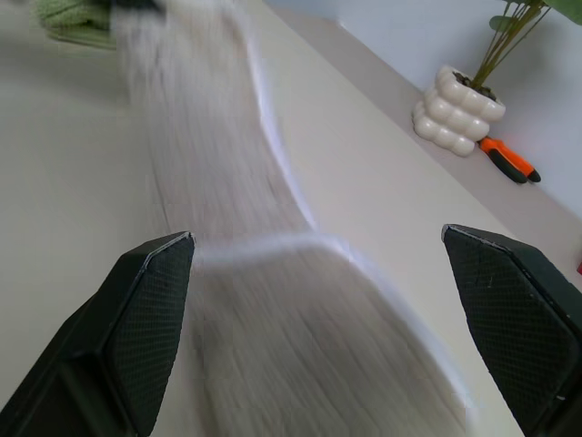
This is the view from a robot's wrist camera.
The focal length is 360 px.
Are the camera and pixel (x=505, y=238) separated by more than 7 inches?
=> No.
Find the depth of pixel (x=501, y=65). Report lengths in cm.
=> 52.7 centimetres.
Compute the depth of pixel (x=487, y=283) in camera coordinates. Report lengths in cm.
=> 8.0 centimetres.
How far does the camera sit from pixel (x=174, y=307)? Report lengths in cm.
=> 8.5 centimetres.
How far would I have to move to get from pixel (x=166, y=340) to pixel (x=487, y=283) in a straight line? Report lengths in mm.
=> 72 millimetres.
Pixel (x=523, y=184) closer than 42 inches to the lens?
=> Yes.
